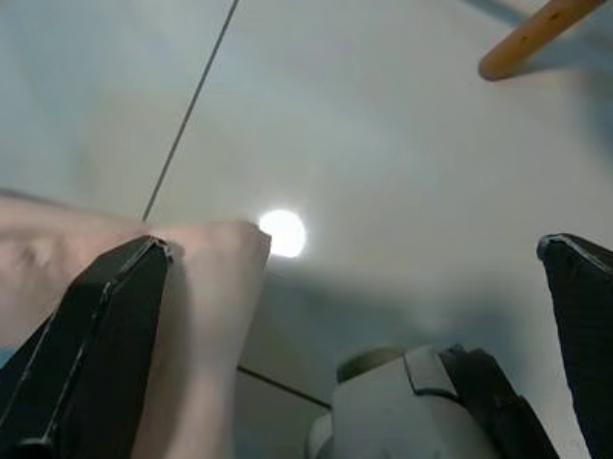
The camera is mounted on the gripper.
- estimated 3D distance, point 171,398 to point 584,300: 7 cm
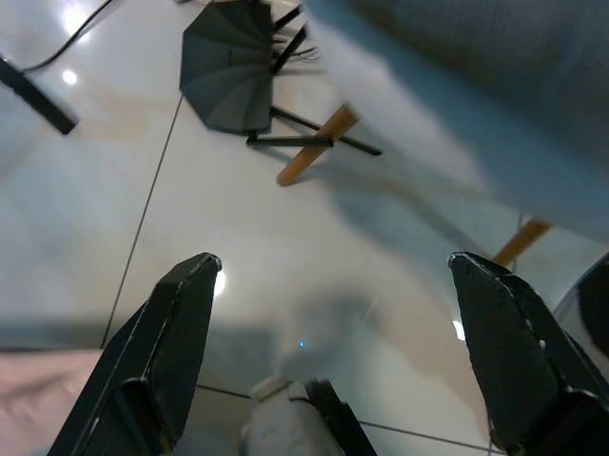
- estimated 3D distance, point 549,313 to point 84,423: 9 cm
